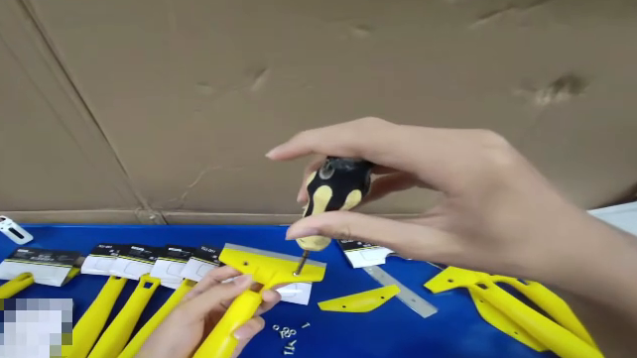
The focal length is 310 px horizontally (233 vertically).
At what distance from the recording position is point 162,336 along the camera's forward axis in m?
0.201

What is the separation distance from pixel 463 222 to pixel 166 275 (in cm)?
33.0

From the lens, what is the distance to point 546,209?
15.2cm

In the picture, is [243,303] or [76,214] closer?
[243,303]

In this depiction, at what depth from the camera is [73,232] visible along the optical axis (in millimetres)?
441

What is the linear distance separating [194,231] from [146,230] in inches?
3.14

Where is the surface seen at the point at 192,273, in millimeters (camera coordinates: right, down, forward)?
(-150, 147, 337)

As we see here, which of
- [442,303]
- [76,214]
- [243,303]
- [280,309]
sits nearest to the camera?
[243,303]

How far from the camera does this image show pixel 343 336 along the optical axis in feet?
1.003

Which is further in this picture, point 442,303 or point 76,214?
point 76,214

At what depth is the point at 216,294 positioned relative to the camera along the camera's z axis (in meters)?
0.228

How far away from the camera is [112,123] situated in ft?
1.059

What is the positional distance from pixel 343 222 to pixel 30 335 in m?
0.430

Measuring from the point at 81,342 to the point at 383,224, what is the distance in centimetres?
34.7

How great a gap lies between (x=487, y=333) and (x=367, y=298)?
0.124 metres

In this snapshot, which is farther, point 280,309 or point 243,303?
point 280,309

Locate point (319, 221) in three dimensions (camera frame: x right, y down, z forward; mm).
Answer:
(0, 28, 163)

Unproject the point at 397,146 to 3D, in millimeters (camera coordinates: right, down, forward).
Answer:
(30, -15, 141)

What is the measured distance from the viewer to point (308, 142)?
151 mm

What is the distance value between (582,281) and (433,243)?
0.221ft

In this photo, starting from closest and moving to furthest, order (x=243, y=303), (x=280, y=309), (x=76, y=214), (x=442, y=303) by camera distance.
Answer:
1. (x=243, y=303)
2. (x=280, y=309)
3. (x=442, y=303)
4. (x=76, y=214)

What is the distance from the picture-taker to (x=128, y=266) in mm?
346

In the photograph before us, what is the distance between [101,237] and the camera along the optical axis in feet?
1.446
